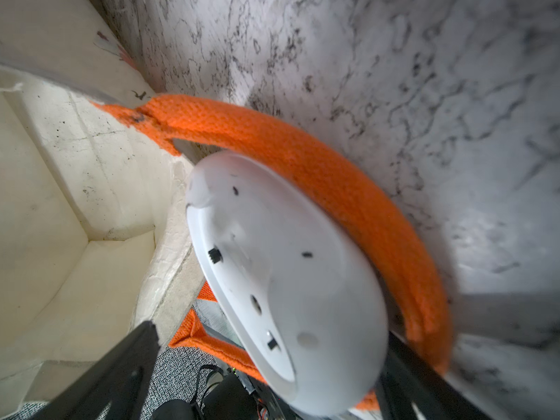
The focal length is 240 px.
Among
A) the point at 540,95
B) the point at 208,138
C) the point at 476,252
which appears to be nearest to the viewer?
the point at 540,95

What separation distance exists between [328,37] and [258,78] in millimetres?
40

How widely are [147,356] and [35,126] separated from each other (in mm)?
331

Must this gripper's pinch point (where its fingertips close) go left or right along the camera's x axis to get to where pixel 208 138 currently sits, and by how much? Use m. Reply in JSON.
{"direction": "left", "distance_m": 0.022}

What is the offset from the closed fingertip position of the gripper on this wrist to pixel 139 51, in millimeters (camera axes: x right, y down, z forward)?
(-125, -186, 111)

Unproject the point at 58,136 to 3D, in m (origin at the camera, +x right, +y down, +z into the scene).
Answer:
(-0.270, -0.083, 0.268)

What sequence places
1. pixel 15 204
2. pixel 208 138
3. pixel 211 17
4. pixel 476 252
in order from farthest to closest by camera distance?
pixel 15 204 > pixel 211 17 > pixel 208 138 > pixel 476 252

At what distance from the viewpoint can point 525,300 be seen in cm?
6.5

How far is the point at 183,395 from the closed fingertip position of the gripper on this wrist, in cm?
64.6

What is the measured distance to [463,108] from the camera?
0.058m

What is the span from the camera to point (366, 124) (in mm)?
78

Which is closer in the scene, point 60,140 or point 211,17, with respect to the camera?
point 211,17

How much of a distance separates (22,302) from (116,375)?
310 mm

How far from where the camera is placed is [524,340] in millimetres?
69

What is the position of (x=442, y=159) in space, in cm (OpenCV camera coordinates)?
(4.3, -1.3, 6.5)

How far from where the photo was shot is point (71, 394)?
0.058 meters

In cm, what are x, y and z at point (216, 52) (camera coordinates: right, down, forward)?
(-3.5, -7.9, 12.2)

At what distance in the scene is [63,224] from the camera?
0.309 meters

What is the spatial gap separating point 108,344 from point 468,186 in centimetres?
29.8

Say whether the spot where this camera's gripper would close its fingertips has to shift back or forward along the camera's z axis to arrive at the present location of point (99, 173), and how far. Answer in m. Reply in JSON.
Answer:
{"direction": "forward", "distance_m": 0.197}

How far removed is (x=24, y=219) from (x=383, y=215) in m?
0.393

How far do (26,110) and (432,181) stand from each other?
15.44 inches

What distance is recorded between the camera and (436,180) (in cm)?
6.9

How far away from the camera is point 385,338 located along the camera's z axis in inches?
2.89

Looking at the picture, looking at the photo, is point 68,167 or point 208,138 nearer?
point 208,138

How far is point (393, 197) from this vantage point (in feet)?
0.264
